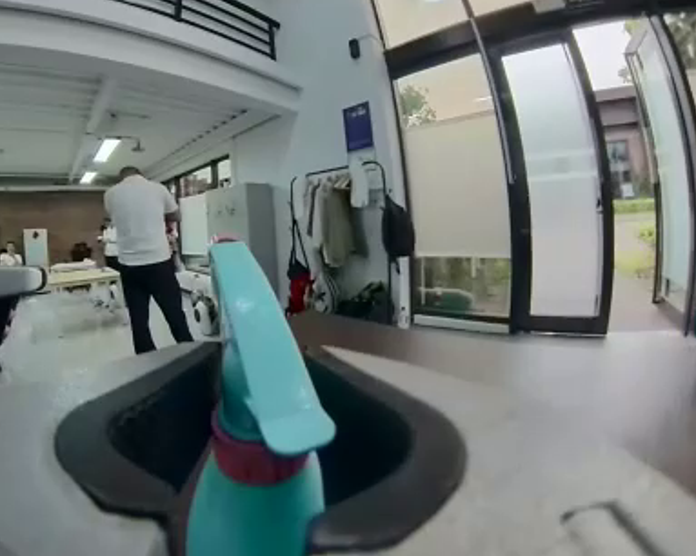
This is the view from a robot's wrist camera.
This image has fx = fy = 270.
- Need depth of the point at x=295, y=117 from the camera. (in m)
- about 2.65 m
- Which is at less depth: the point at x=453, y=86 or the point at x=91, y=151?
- the point at x=453, y=86
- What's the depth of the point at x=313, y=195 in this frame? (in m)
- about 2.26 m
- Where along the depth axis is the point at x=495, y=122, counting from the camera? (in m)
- about 2.06 m
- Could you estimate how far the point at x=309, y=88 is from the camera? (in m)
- about 2.47 m
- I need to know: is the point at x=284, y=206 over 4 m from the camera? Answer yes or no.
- no
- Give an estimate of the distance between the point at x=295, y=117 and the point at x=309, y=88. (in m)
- about 0.36 m
